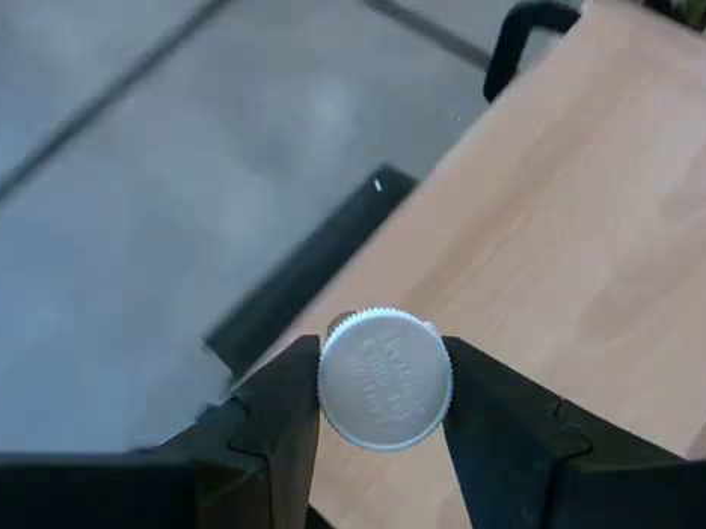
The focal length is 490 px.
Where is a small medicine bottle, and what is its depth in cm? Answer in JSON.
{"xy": [383, 376], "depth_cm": 9.2}
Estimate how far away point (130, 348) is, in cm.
130.0
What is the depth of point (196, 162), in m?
1.484
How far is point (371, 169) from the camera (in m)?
1.424
